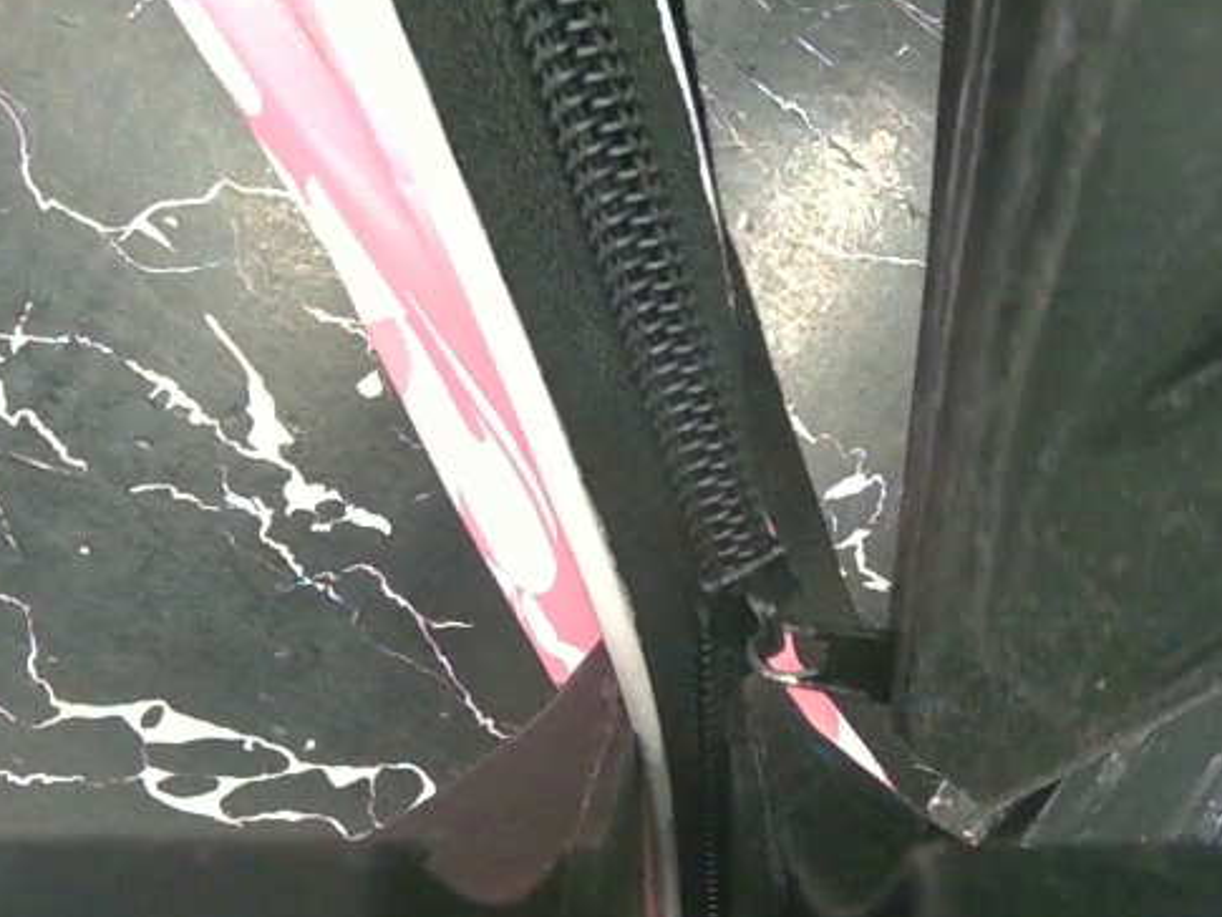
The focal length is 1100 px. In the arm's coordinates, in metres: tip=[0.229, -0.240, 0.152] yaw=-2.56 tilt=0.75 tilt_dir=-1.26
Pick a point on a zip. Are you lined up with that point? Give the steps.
Zip: pixel (611, 182)
Spot straight below the gripper: (563, 507)
Error right in the picture ≈ -0.018 m (measured in the arm's xy plane; from this camera angle, the point appears right of the landing spot)
Error up in the picture ≈ 0.054 m
Picture right, in the arm's axes = (cos(yaw), sin(yaw)) = (cos(-2.56), sin(-2.56)) = (-0.836, -0.549)
Picture up, in the arm's axes = (-sin(yaw), cos(yaw)) = (0.549, -0.836)
Move = error right × picture right + error up × picture up = -0.018 × (-0.836, -0.549) + 0.054 × (0.549, -0.836) = (0.045, -0.035) m
New position = tip + move = (0.229, -0.240) + (0.045, -0.035) = (0.274, -0.275) m
Distance to move = √(0.045² + (-0.035)²) = 0.057 m
Lined up (within 0.02 m)? 0.057 ≥ 0.02, so no
